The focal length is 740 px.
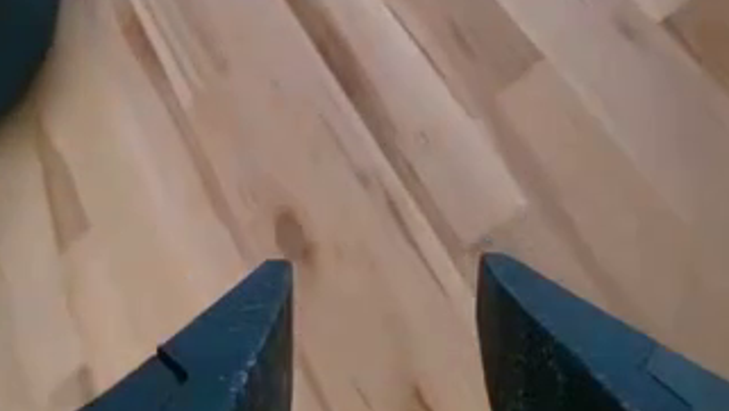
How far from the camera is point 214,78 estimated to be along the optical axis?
0.427 meters

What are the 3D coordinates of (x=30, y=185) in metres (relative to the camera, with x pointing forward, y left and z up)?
(0.485, 0.228, 0.014)

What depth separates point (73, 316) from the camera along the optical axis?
1.463 feet

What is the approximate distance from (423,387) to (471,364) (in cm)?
2.5

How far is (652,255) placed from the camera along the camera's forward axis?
0.307 meters

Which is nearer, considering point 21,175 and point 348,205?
point 348,205

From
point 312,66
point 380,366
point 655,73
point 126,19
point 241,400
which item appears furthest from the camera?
point 126,19

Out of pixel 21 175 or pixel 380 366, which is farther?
pixel 21 175

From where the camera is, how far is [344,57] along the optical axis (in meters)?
0.389

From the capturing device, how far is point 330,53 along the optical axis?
0.393 metres

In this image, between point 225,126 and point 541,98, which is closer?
point 541,98

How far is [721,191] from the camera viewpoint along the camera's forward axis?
299 mm

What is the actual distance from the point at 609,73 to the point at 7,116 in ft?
1.337

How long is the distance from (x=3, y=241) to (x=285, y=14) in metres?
0.254

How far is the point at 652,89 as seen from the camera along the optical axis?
0.317 metres

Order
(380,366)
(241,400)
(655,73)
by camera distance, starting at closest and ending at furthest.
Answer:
1. (241,400)
2. (655,73)
3. (380,366)

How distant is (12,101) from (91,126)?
2.99 inches

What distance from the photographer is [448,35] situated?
14.30 inches

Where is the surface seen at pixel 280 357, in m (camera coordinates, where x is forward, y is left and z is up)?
(0.086, 0.010, -0.018)

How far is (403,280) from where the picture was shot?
13.90 inches

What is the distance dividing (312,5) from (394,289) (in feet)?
0.539

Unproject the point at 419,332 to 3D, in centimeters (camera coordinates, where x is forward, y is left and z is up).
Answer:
(34.6, -2.4, -5.8)

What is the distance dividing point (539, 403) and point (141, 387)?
4.3 cm
